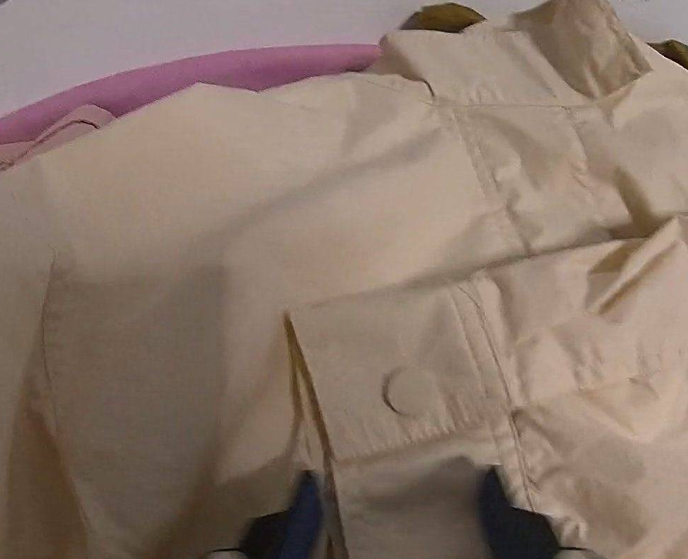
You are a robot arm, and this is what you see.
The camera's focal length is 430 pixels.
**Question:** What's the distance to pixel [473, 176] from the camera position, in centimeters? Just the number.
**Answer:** 20.1

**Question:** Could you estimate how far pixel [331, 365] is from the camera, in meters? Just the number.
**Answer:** 0.129

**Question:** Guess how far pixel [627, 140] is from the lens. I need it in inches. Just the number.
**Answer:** 7.7

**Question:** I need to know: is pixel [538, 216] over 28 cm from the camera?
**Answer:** No.

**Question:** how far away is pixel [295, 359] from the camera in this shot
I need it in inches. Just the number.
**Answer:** 5.3

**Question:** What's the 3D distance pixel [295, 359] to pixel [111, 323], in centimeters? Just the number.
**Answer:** 6.6

